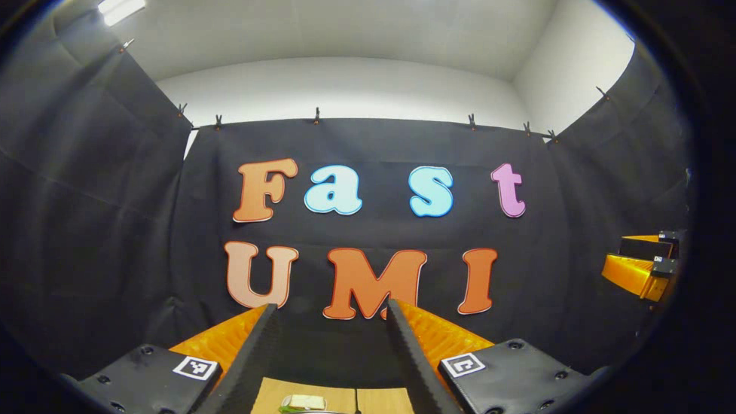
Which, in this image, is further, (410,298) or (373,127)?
(373,127)

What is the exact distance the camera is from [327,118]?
1.076 meters

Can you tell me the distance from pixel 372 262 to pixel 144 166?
37.93 inches

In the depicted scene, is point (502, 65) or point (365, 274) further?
point (502, 65)

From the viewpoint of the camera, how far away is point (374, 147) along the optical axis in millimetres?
984

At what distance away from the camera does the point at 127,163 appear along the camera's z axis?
49.9 cm

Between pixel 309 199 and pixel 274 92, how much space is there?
1.674 metres

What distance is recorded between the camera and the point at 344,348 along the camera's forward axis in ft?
2.321

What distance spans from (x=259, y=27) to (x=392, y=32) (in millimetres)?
1301

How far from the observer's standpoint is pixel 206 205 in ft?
2.723

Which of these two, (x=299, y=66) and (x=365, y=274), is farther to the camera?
(x=299, y=66)

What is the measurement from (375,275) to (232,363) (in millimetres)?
731

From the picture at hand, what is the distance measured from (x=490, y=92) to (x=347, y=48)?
1606 mm

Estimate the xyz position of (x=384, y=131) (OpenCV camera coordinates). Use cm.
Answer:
(8.4, -38.6, 102.9)

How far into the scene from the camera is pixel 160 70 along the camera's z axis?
1607 millimetres

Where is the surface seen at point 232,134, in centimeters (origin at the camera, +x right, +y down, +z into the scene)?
(-67.5, -41.8, 100.6)

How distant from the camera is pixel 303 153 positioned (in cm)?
97.1

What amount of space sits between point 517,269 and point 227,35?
3066 mm

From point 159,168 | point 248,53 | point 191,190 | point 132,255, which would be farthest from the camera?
point 248,53

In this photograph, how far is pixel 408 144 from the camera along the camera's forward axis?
0.994m

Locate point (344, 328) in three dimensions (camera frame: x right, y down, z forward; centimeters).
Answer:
(-6.1, 48.1, 72.5)

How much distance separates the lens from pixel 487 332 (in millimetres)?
695

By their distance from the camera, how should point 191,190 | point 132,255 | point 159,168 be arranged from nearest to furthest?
point 132,255
point 159,168
point 191,190
